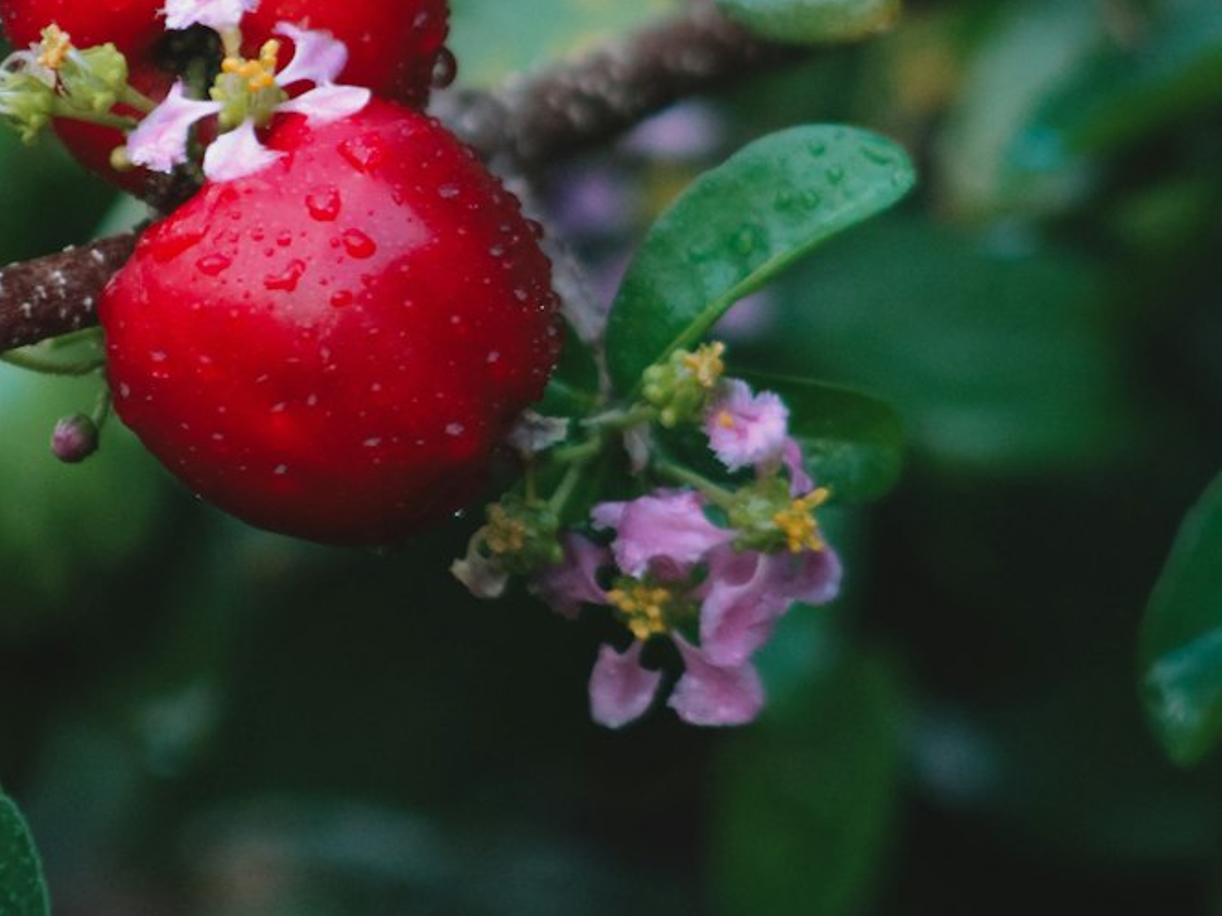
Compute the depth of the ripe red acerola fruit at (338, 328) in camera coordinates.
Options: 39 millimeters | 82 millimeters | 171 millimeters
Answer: 171 millimeters
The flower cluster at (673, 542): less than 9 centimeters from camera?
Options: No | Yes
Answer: No
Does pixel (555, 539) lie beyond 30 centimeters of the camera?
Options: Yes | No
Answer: No
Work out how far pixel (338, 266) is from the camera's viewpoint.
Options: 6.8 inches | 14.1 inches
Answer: 6.8 inches
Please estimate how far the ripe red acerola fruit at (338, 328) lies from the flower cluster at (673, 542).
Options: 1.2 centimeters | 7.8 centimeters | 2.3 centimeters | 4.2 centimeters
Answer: 2.3 centimeters
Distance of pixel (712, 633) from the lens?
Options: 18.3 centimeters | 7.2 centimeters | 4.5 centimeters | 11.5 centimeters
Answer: 18.3 centimeters
